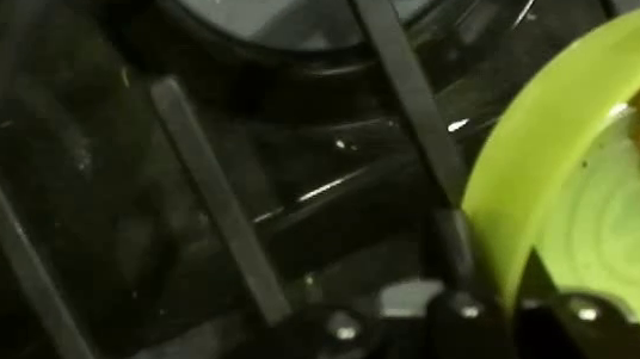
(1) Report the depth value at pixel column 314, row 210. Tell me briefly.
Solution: The distance from the camera to pixel column 314, row 210 is 0.308 m.
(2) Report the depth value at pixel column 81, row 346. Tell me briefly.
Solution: The distance from the camera to pixel column 81, row 346 is 0.246 m.
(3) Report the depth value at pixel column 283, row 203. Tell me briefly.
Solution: The distance from the camera to pixel column 283, row 203 is 0.313 m.
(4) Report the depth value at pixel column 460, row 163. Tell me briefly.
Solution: The distance from the camera to pixel column 460, row 163 is 0.234 m.
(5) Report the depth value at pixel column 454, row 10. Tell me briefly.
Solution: The distance from the camera to pixel column 454, row 10 is 0.272 m.
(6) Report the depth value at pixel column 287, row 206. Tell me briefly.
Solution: The distance from the camera to pixel column 287, row 206 is 0.312 m.
